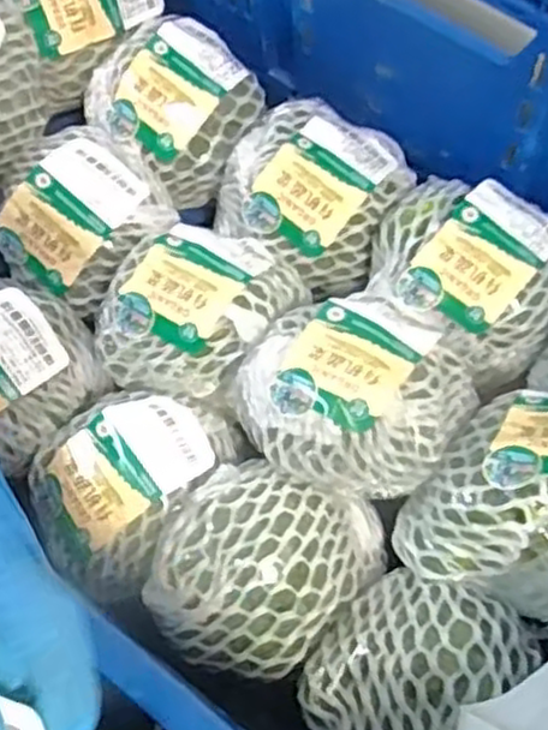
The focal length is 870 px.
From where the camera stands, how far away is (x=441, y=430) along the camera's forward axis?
1.491 ft

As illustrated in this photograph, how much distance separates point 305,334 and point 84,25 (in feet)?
0.989

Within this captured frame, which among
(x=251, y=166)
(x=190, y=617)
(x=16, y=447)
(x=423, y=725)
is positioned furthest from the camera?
(x=251, y=166)

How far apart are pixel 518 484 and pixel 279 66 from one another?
39.3cm

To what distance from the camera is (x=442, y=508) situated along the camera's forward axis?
43.6 centimetres

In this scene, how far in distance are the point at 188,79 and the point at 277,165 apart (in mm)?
95

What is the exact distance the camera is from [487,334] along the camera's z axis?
52.8 centimetres

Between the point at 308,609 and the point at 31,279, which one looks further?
the point at 31,279

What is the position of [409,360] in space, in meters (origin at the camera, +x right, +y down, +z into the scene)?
(0.070, -0.002, 0.454)

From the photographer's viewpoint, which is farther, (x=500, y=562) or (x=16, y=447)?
(x=16, y=447)

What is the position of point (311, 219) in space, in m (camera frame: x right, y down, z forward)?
(0.023, -0.090, 0.548)

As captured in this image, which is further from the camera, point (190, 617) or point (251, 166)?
point (251, 166)

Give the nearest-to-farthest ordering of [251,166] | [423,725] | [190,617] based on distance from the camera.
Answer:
1. [423,725]
2. [190,617]
3. [251,166]

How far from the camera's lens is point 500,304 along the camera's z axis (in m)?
0.518

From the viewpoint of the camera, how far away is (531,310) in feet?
1.712

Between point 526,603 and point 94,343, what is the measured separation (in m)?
0.296

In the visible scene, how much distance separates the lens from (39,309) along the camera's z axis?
0.531 meters

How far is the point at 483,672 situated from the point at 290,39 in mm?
443

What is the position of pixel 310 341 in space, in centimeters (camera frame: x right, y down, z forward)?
(1.9, -1.2, 45.6)

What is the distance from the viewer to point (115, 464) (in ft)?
1.549

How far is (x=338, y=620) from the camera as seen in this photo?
1.513ft

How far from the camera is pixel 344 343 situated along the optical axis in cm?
45.1

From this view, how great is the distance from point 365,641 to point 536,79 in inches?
12.59
